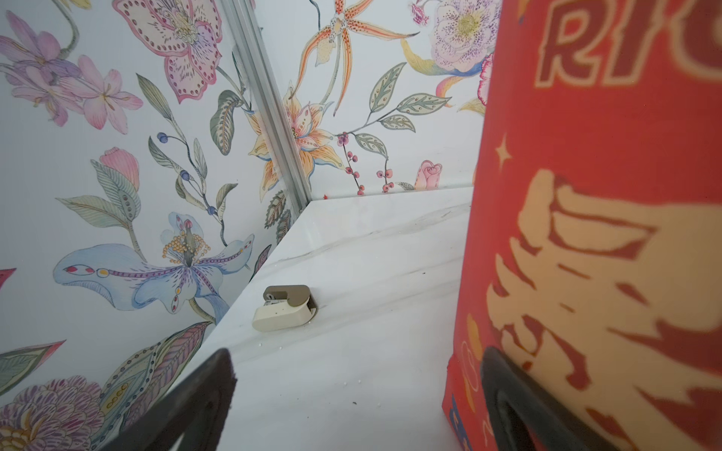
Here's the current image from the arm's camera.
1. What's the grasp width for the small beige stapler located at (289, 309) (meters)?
About 0.04 m.
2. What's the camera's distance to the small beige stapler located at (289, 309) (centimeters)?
About 26 cm.
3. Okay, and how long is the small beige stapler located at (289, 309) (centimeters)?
About 6 cm.
